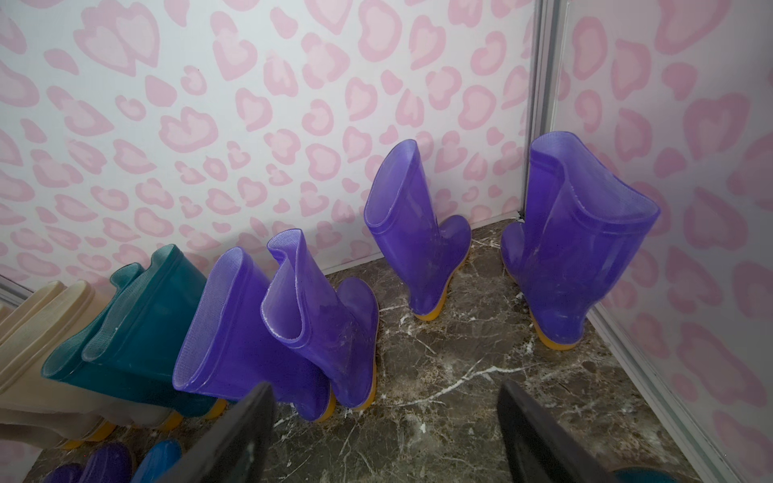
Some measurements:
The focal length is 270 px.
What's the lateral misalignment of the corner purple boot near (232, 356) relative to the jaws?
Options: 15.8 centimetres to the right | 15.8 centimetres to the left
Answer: 15.8 centimetres to the left
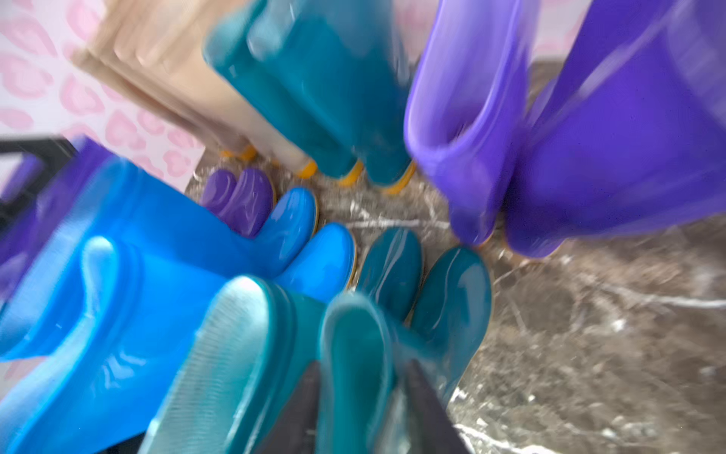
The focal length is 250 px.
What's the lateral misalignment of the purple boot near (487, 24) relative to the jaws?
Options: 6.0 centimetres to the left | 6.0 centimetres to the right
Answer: 6.0 centimetres to the right
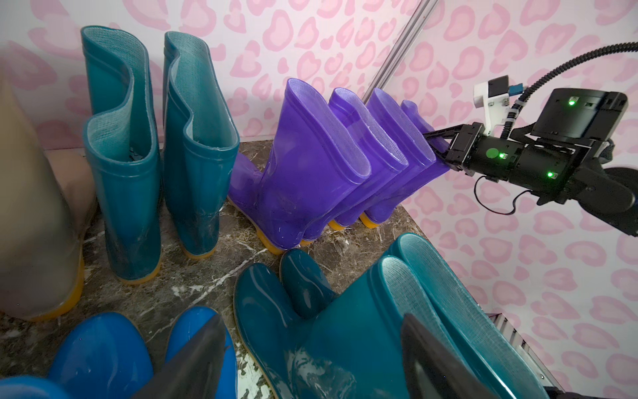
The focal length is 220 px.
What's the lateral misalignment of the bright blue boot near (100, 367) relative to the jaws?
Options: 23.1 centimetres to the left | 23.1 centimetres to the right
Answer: 23.1 centimetres to the left
